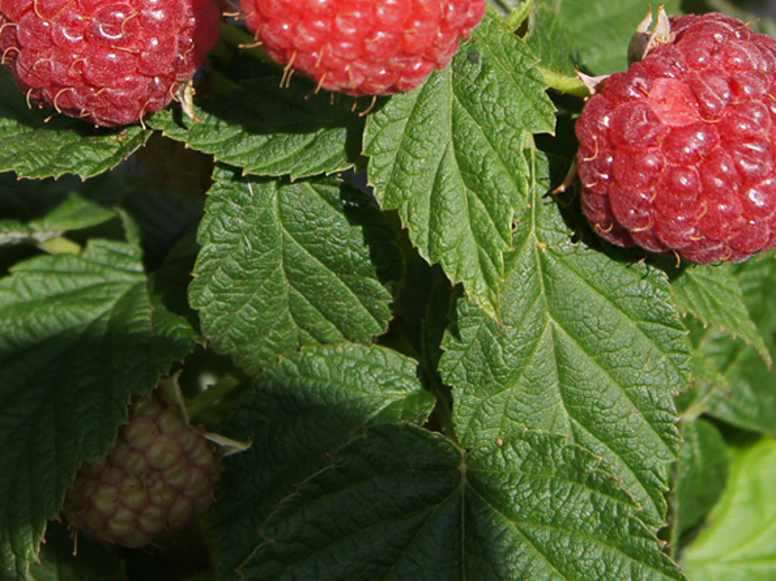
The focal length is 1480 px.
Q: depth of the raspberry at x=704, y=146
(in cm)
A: 11.2
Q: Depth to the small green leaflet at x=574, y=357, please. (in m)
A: 0.119
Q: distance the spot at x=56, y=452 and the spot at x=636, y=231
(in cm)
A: 5.0
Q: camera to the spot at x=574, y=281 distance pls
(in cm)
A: 11.9
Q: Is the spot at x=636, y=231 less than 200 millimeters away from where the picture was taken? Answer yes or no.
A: yes
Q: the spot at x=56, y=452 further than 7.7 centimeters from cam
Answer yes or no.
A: yes
